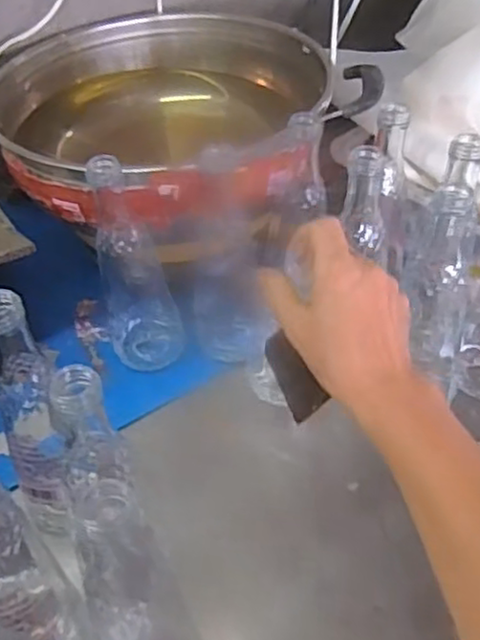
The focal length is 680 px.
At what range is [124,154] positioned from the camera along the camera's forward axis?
2.388 ft

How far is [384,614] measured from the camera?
48.0 centimetres

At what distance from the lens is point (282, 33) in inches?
27.83

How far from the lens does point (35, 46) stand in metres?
0.724

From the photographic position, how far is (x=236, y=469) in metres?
0.570

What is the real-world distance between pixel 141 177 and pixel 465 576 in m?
0.378

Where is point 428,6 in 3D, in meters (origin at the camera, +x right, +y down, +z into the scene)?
(0.236, -0.395, 0.833)

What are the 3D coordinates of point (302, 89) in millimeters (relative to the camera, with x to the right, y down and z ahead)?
(63, -236, 678)

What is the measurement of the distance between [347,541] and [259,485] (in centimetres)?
8.2

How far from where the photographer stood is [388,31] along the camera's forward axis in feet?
2.921

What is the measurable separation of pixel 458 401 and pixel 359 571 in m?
0.193

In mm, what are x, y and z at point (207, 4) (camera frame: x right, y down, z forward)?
(-43, -413, 862)

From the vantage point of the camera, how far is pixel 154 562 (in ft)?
1.436

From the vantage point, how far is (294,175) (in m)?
0.599

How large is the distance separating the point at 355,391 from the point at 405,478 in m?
0.056

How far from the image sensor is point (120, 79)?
2.299ft

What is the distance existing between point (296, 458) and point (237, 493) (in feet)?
0.187
